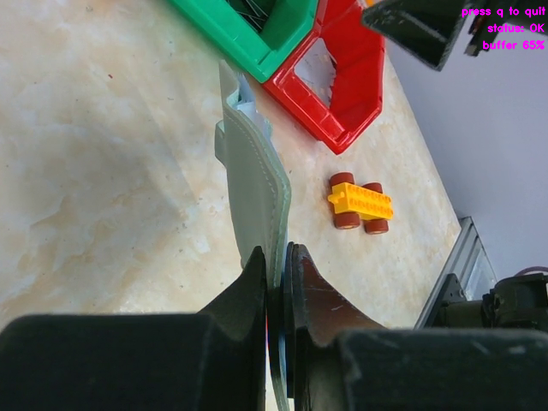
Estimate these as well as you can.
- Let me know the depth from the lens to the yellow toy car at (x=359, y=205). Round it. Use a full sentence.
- The camera is 0.41 metres from the yellow toy car at (x=359, y=205).
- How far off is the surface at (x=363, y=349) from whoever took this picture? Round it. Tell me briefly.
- 0.03 metres.
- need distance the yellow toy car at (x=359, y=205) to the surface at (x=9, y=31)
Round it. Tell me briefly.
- I get 0.34 metres.
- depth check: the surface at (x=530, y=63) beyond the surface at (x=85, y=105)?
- Yes
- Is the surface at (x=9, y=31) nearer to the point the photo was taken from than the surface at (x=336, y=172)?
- Yes
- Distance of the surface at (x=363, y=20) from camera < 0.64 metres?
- Yes
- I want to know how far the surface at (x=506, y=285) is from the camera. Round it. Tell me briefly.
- Close to 0.47 metres.
